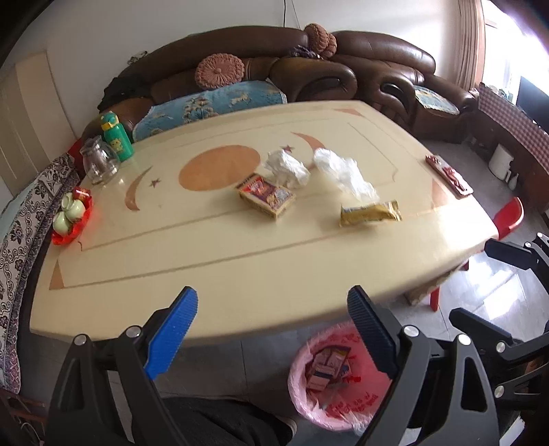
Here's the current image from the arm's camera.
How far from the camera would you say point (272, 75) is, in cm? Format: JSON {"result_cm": 117.8}
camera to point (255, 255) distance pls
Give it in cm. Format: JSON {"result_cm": 32.9}
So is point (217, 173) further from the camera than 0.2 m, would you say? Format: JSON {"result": true}
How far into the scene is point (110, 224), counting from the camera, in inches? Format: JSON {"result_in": 16.2}
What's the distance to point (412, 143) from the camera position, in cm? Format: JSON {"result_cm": 51.7}
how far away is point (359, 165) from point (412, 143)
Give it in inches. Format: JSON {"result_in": 11.0}
